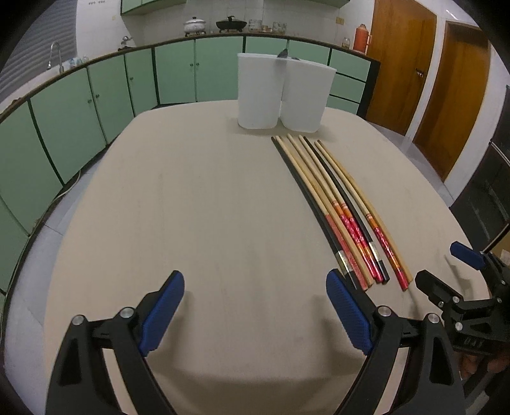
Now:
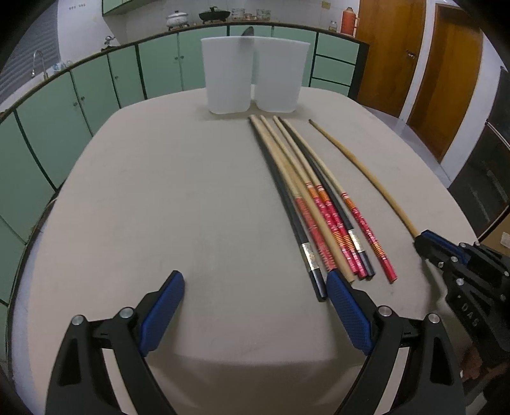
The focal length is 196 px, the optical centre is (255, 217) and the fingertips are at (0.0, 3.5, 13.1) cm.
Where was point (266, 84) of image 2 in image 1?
[295, 103]
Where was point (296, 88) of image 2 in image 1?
[321, 109]
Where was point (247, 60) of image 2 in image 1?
[279, 80]
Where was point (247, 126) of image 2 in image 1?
[273, 143]
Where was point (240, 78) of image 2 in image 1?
[272, 96]
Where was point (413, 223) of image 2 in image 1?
[421, 241]
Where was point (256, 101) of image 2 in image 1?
[282, 118]
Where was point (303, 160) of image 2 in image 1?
[329, 180]
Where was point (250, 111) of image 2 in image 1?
[277, 128]
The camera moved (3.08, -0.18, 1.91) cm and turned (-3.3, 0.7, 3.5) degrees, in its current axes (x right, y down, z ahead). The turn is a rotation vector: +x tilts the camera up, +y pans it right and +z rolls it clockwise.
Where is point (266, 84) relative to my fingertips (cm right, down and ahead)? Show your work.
In image 1: (295, 103)
Lens distortion: too large to triangulate
Depth: about 23.2 cm
Right of the camera: about 1.7 cm
Down from the camera: about -19.0 cm
Offset = (right, down, depth) - fingertips = (1.7, -19.0, 23.2) - (0.0, 3.5, 13.1) = (1.7, -22.5, 10.1) cm
If I closed now, would that point be between the fingertips? no
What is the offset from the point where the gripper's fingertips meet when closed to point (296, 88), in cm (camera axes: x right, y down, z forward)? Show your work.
In image 1: (321, 109)
Lens distortion: too large to triangulate
Depth: about 24.0 cm
Right of the camera: about 6.1 cm
Down from the camera: about -19.1 cm
Offset = (right, down, depth) - fingertips = (6.1, -19.1, 24.0) - (0.0, 3.5, 13.1) = (6.1, -22.6, 10.9) cm
If I closed now, would that point be between the fingertips? no
